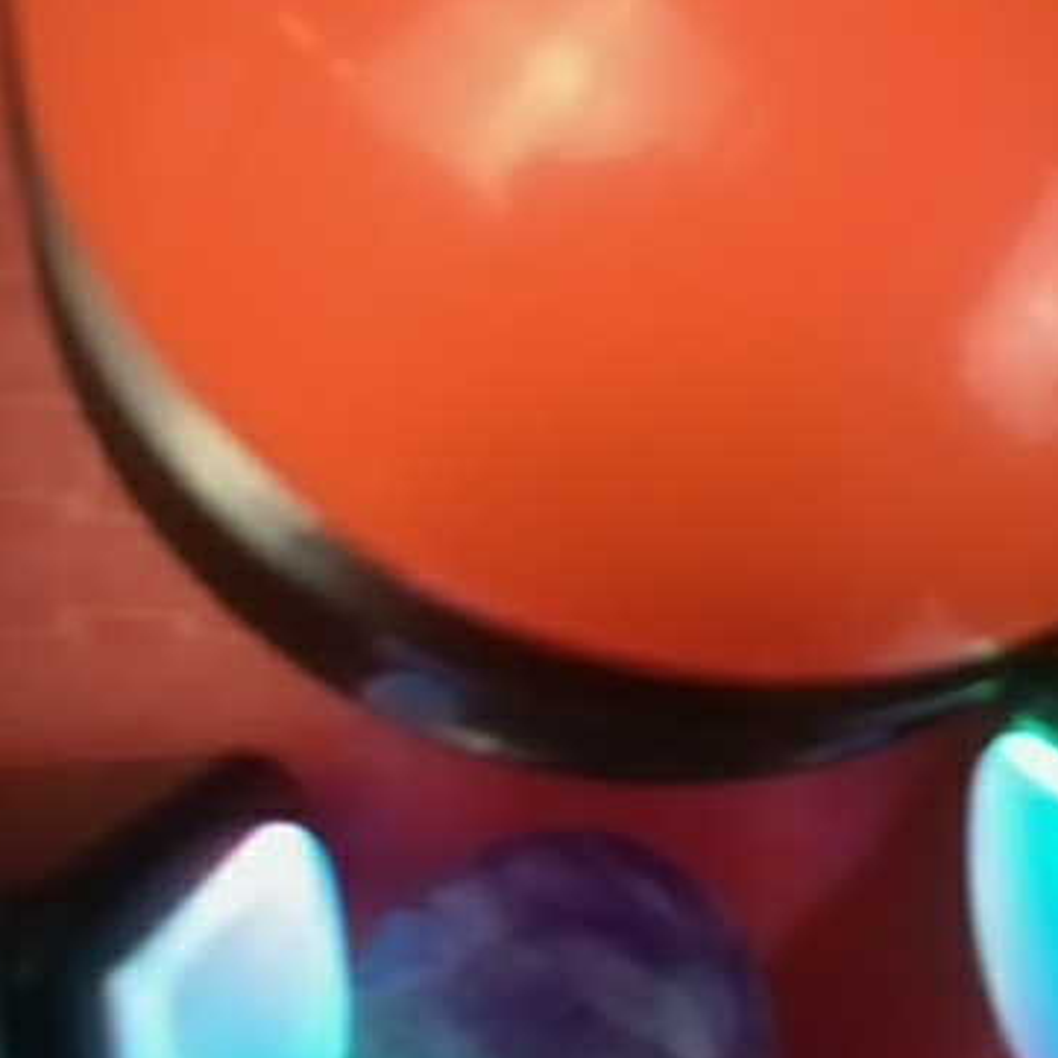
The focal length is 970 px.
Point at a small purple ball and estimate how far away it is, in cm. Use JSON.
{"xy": [564, 1000], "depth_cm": 5.4}
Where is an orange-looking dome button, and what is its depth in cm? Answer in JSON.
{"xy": [675, 197], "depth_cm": 4.3}
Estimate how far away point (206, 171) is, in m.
0.040
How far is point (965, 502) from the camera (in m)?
0.045
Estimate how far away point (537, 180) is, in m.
0.042
